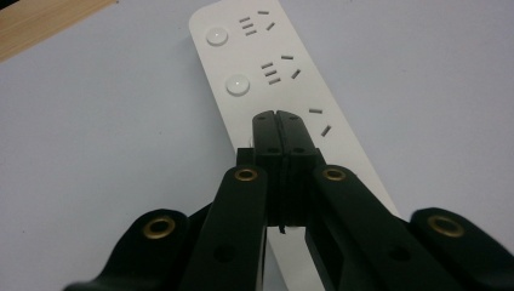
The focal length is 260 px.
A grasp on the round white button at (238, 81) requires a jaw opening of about 1.4 centimetres.
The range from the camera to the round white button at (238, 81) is 16.8 centimetres.
